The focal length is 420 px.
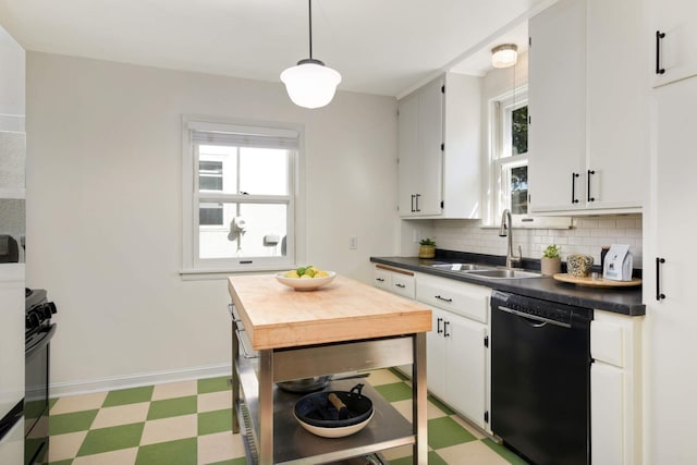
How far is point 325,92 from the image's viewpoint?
1.94 meters

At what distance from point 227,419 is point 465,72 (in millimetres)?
3093

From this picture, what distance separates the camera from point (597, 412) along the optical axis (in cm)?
175

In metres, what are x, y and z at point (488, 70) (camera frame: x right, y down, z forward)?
(1.10, -1.28, 3.29)

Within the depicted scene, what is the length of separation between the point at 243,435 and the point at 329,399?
1.63ft

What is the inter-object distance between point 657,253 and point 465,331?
1214 mm

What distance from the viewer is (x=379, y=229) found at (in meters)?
4.06

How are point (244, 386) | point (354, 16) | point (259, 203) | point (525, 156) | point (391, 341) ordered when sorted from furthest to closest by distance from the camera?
point (259, 203)
point (525, 156)
point (354, 16)
point (244, 386)
point (391, 341)

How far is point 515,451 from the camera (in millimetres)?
2266

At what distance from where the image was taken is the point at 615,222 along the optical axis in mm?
2387

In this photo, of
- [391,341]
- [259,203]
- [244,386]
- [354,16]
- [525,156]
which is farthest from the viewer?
[259,203]

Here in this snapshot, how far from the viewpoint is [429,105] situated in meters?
3.52

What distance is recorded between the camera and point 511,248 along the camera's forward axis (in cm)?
305

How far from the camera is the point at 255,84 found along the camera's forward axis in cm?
359

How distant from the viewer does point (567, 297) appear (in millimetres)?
1870

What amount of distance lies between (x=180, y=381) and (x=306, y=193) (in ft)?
6.19

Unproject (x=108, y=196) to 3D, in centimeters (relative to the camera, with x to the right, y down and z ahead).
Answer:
(-185, -28, 321)

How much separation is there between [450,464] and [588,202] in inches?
60.8

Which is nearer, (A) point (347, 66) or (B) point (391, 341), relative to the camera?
(B) point (391, 341)

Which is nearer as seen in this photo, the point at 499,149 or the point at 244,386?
the point at 244,386

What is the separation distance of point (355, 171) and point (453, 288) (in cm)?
166

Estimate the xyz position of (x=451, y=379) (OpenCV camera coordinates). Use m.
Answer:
(0.68, 0.97, 2.74)
